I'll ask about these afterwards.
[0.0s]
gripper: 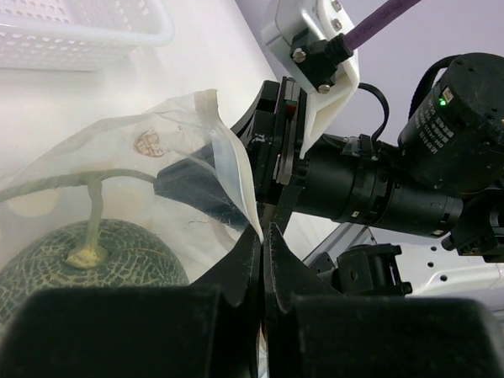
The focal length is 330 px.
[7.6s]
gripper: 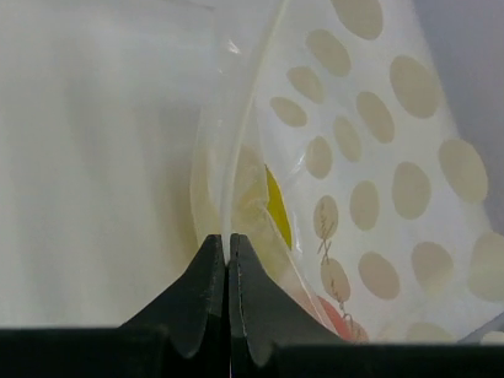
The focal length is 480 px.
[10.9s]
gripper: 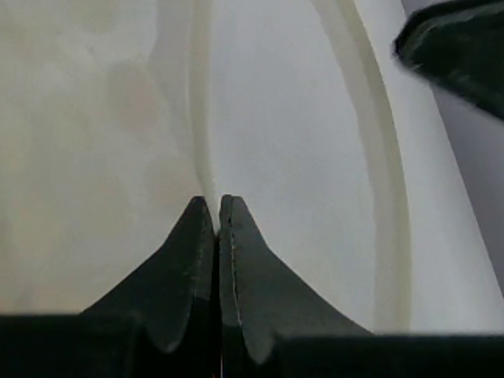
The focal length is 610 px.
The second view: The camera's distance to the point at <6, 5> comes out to 0.271 m.
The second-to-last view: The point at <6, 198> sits 0.239 m from the camera.
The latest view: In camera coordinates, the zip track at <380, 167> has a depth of 0.584 m.
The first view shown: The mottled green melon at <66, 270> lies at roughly 0.170 m from the camera.
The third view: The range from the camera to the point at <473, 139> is 0.689 m.
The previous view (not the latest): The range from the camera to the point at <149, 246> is 0.290 m.
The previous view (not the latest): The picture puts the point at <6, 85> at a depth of 0.257 m.
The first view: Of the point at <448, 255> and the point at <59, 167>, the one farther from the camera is the point at <448, 255>.
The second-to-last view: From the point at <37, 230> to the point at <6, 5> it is 0.136 m.
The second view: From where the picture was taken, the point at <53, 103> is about 0.274 m away.
